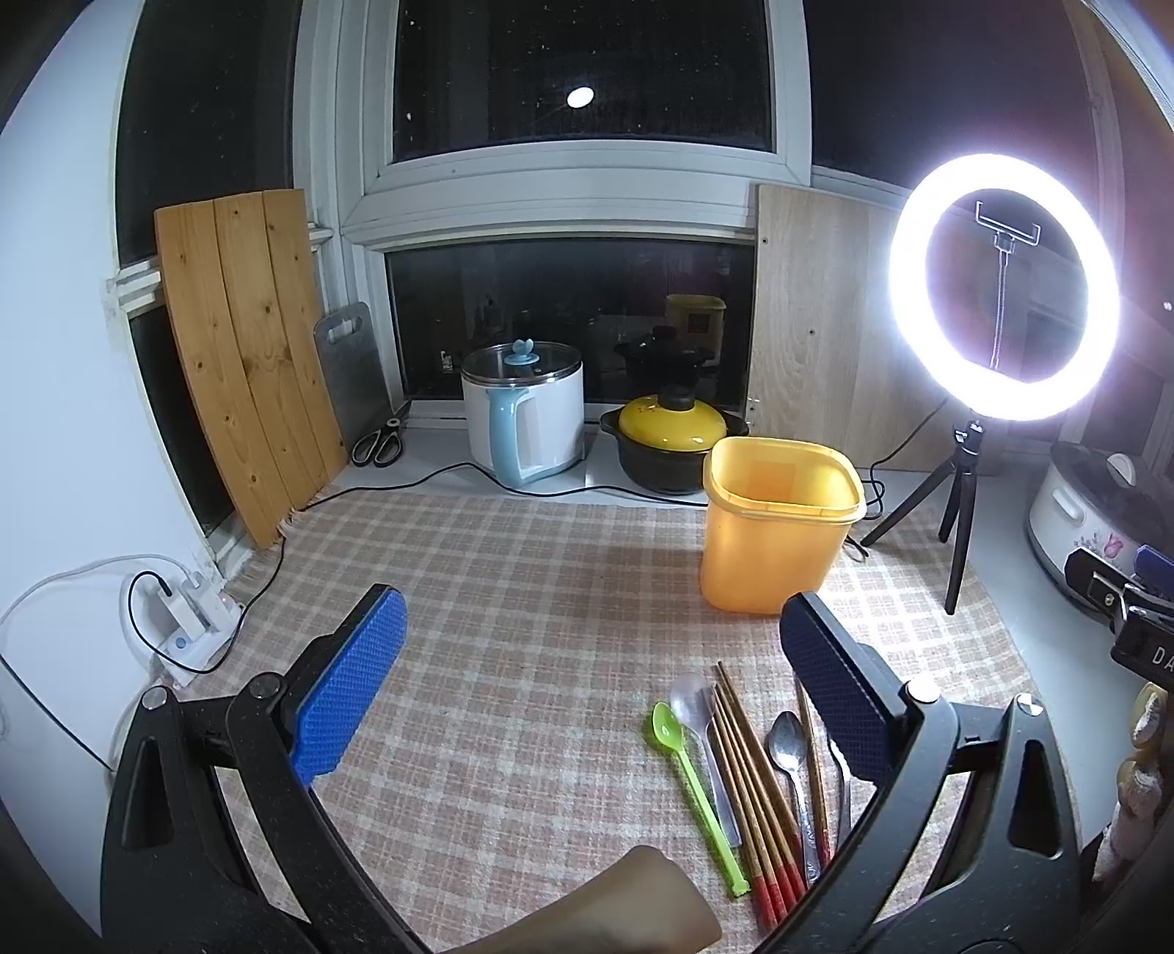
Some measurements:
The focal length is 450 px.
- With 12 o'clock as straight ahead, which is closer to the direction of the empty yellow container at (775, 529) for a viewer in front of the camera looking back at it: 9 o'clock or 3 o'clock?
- 9 o'clock.
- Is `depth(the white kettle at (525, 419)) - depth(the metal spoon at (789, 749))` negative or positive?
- Positive.
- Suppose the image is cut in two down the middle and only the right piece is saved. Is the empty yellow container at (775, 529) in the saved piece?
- Yes.
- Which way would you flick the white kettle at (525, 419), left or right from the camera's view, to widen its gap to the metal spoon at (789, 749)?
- Left.
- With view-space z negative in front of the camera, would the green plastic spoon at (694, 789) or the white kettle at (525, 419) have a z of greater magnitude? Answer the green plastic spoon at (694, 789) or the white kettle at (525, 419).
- The white kettle.
